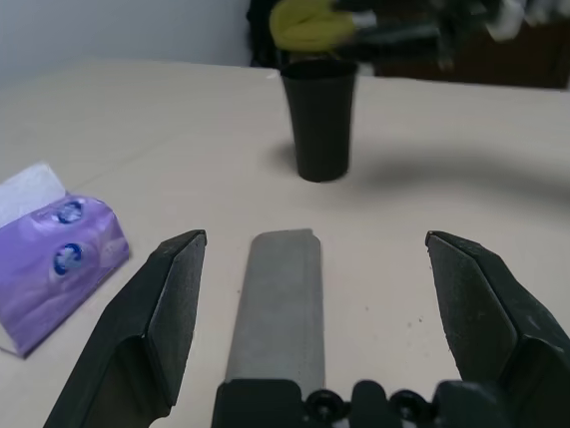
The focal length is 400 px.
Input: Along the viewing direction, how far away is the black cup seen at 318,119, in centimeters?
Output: 38.7 centimeters
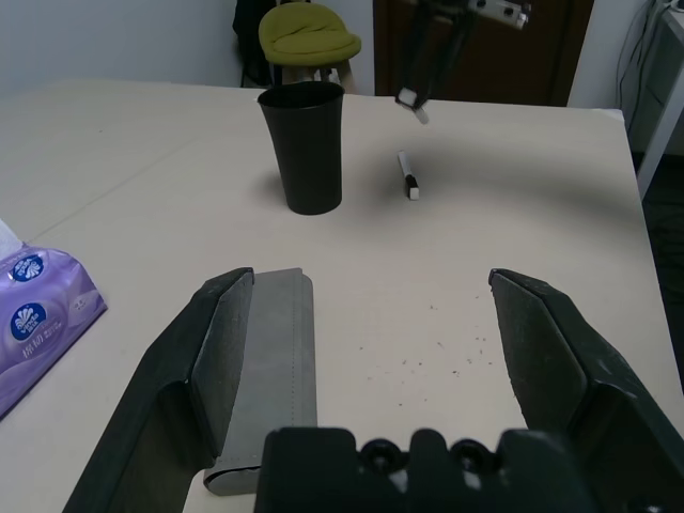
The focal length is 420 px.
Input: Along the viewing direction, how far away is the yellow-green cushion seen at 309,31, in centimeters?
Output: 173.4 centimeters
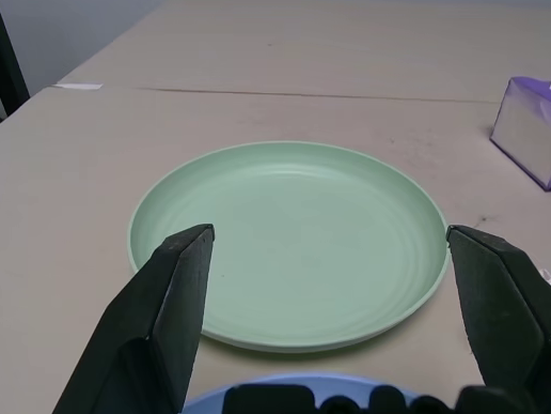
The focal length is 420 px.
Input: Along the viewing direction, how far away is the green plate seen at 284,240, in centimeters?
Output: 26.9 centimeters
